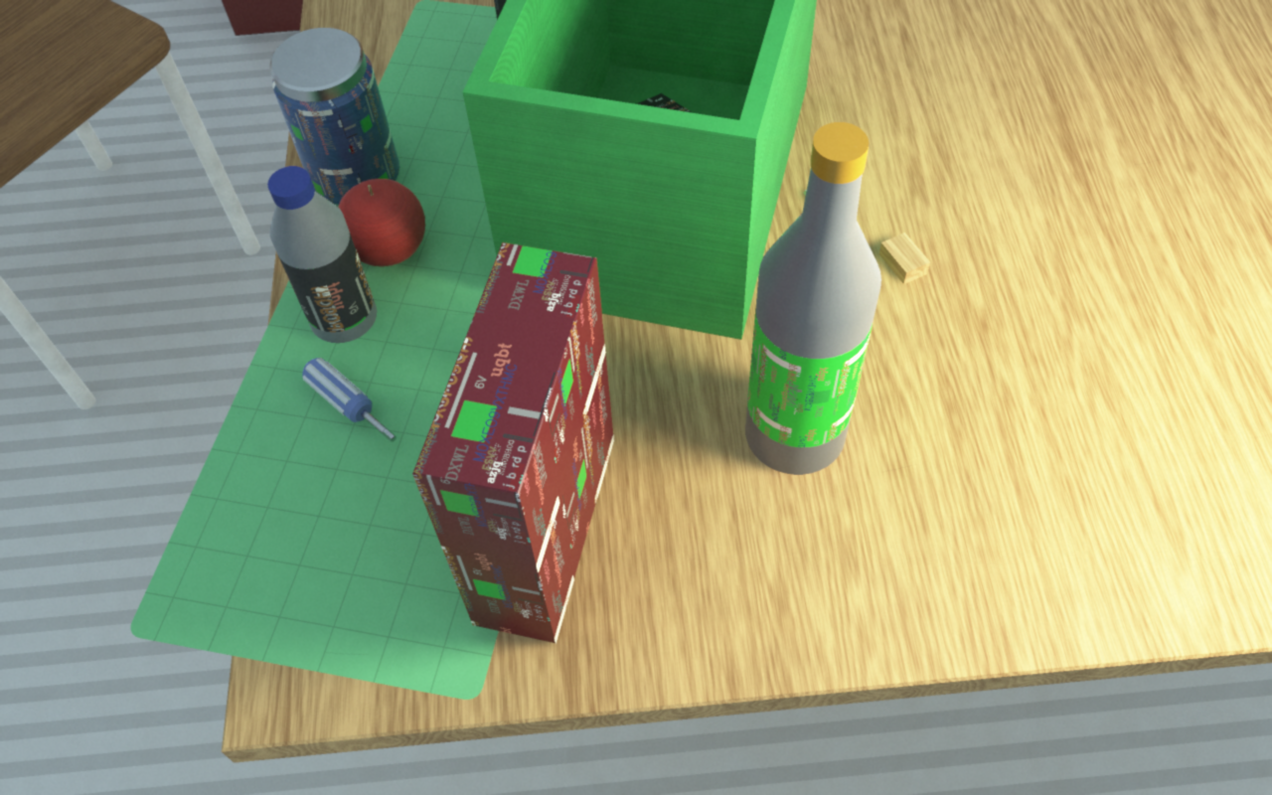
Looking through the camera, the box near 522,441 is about 63.0 cm away.
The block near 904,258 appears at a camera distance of 94.8 cm.
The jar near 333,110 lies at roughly 92.4 cm from the camera.
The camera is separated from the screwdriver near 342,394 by 88.3 cm.
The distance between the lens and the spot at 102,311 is 196.6 cm.
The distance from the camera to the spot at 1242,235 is 96.9 cm.
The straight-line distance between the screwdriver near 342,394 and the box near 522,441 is 30.2 cm.
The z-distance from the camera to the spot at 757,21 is 101.9 cm.
